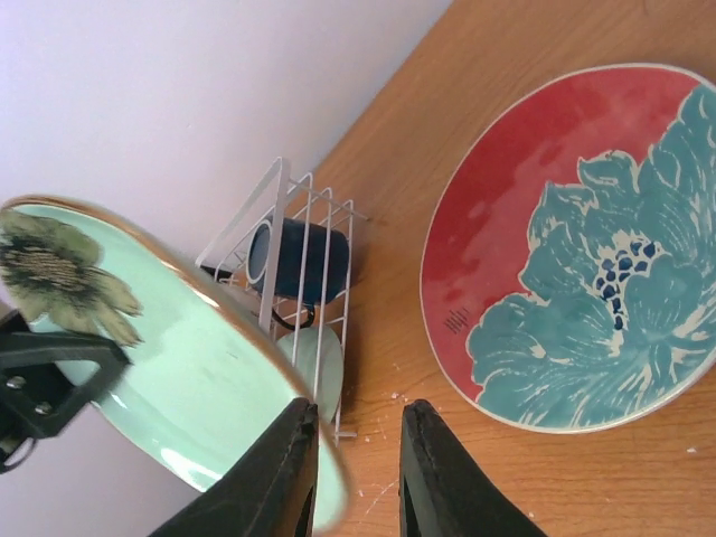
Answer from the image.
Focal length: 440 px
Which has less clearance from the photo's top edge, the dark blue mug at (292, 234) or the teal flower at (610, 330)?
The dark blue mug
To wedge a folded napkin into the gap between the teal flower at (610, 330) and the dark blue mug at (292, 234), which side of the dark blue mug at (292, 234) should it go against, from the camera's view: left or right?
Right
If the image were rotated 90 degrees counterclockwise, would the dark blue mug at (292, 234) be above or below the teal flower at (610, 330)?
Below
Pulled directly away from the camera, would the dark blue mug at (292, 234) lead the way ahead of the teal flower at (610, 330)?
Yes
